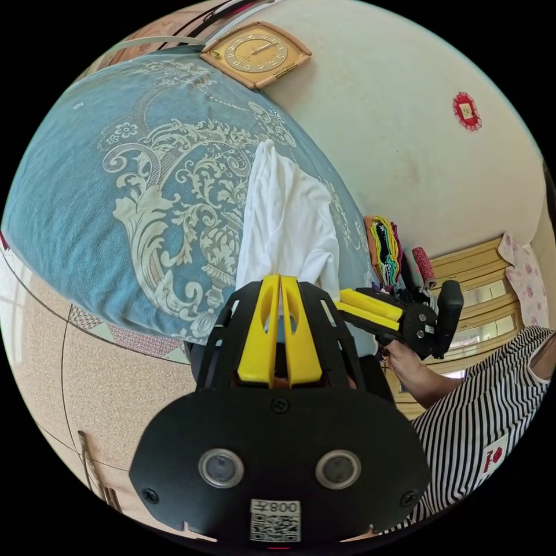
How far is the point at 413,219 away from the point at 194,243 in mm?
1844

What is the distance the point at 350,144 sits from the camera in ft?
2.628

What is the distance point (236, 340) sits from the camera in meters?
0.074

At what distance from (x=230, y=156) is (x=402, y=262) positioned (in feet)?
5.873

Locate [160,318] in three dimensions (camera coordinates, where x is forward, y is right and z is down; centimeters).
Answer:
(16.3, -14.4, 4.3)

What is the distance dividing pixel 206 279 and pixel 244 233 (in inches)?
4.20

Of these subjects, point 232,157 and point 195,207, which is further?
point 232,157

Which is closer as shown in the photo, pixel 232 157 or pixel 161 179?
pixel 161 179

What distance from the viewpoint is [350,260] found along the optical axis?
2.263 ft

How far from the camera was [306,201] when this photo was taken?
46.5 centimetres

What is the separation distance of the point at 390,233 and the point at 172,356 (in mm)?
1589

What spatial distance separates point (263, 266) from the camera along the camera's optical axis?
25.0 centimetres

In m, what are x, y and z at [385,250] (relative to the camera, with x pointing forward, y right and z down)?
(1.032, 0.776, -0.239)

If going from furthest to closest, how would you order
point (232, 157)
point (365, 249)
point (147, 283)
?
point (365, 249) > point (232, 157) > point (147, 283)

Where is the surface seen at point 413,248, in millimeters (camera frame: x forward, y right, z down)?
(1474, 1538, -395)

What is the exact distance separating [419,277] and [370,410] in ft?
5.859

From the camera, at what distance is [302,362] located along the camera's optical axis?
67mm

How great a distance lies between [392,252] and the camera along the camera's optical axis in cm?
98.1

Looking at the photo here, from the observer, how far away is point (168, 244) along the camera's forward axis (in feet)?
0.554

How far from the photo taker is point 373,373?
56.5cm

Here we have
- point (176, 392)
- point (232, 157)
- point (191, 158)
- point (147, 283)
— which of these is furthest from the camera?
point (176, 392)

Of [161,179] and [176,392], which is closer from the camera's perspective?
[161,179]

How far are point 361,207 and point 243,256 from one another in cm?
143.7
